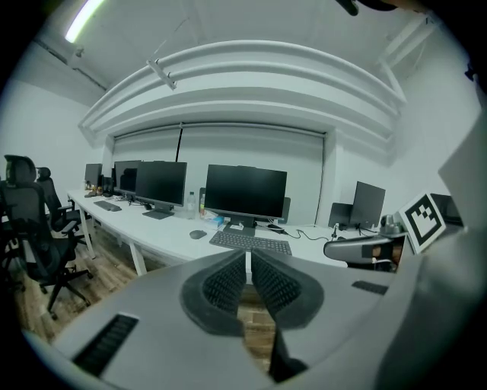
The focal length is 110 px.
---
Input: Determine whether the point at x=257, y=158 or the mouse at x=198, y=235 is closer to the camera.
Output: It looks like the mouse at x=198, y=235 is nearer.
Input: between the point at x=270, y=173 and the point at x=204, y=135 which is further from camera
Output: I'd go with the point at x=204, y=135.
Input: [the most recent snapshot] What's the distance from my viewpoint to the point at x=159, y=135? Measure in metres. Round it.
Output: About 1.3 m.
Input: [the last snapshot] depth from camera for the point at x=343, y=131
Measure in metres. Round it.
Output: Roughly 0.9 m from the viewpoint.
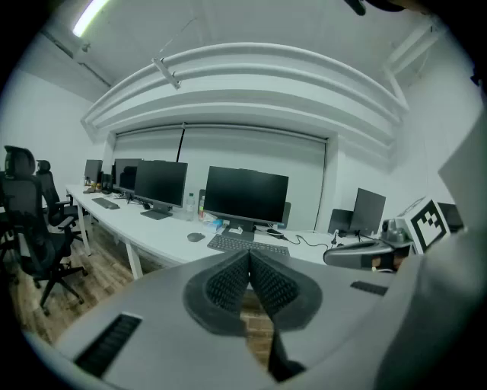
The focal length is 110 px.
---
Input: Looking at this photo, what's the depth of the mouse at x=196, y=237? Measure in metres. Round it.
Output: Looks like 0.6 m.
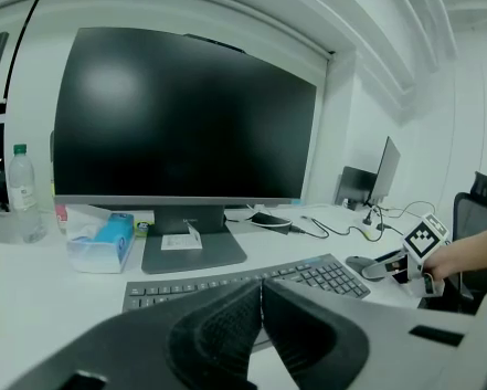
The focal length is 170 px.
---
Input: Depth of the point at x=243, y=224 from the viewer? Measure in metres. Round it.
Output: I'd estimate 0.5 m.
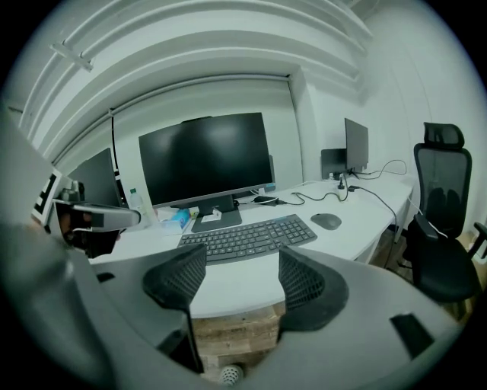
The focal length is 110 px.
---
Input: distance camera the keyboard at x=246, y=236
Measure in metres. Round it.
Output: The depth is 0.3 m.
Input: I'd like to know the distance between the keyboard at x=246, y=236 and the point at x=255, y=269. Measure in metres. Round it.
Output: My estimate is 0.1 m.
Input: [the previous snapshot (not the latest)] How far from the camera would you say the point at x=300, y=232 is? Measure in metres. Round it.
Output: 0.5 m.
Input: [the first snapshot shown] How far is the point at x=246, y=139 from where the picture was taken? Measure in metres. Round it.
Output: 1.2 m from the camera.
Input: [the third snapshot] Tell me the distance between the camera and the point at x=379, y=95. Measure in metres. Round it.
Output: I'd estimate 0.9 m.
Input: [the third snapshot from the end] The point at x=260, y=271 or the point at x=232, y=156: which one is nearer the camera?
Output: Closer: the point at x=260, y=271
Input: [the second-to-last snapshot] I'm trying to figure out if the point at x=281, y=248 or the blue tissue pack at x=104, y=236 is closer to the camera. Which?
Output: Going with the blue tissue pack at x=104, y=236.
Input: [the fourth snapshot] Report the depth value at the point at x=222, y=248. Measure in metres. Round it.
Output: 0.3 m or so.
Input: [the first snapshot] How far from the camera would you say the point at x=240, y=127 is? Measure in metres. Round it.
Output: 1.2 m from the camera.
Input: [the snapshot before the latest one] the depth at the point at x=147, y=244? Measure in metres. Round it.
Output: 0.3 m, roughly.
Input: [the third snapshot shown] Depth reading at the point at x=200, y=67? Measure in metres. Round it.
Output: Roughly 0.3 m.
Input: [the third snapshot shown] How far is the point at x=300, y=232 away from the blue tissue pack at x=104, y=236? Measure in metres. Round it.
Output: Roughly 0.5 m in a straight line.
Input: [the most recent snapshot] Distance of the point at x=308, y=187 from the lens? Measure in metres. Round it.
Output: Approximately 0.7 m.
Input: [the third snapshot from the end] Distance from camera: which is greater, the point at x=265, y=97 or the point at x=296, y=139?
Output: The point at x=296, y=139 is farther.
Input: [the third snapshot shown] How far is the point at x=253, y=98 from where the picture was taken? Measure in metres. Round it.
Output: I'd say 0.3 m.
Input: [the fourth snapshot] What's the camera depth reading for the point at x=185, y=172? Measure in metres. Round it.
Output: About 0.4 m from the camera.
